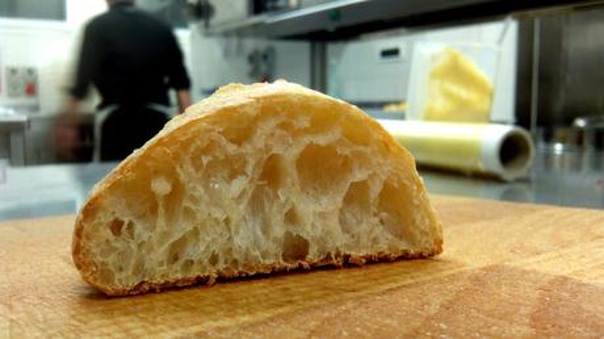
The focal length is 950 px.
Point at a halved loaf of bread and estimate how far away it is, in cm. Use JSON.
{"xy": [254, 195], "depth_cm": 33.7}
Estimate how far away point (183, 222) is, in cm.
32.3
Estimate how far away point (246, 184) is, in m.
0.330
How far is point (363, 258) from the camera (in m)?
0.343
